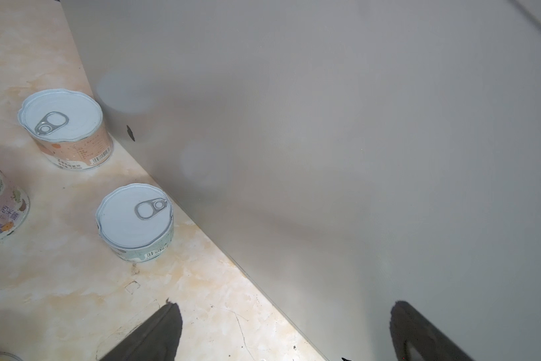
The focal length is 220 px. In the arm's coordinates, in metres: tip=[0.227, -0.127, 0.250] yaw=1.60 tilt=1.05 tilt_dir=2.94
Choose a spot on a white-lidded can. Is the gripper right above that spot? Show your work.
White-lidded can: pixel (135, 212)
Spot straight below the gripper: (212, 327)
Gap right in the image: about -0.108 m
Gap up in the image: about 0.104 m
Image right, in the arm's axes = (cos(yaw), sin(yaw)) = (cos(1.60), sin(1.60)) = (-0.029, 1.000)
Image up, in the arm's axes = (-sin(yaw), cos(yaw)) = (-1.000, -0.029)
Move = gap right * image right + gap up * image up = -0.108 * (-0.029, 1.000) + 0.104 * (-1.000, -0.029) = (-0.101, -0.111) m
Goal = tip + move = (0.227, -0.127) + (-0.101, -0.111) = (0.126, -0.238) m
Distance to move = sqrt((-0.101)^2 + (-0.111)^2) = 0.150 m
Lined up (within 0.02 m)? 0.150 >= 0.02, so no
